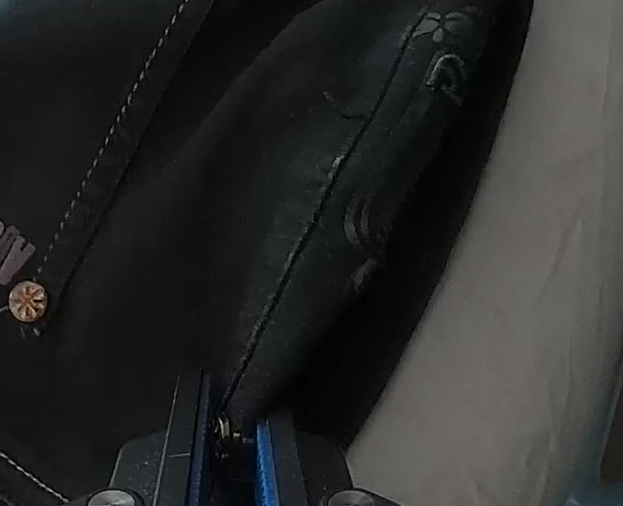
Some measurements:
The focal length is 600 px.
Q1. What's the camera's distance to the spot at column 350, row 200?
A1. 0.133 meters

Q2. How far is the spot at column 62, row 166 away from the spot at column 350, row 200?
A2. 0.081 meters

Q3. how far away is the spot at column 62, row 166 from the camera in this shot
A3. 0.154 meters

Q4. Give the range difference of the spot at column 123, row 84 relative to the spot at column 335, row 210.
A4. 0.024 meters

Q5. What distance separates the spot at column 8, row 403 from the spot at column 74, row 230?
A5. 0.051 meters

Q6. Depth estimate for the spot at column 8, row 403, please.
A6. 0.142 meters

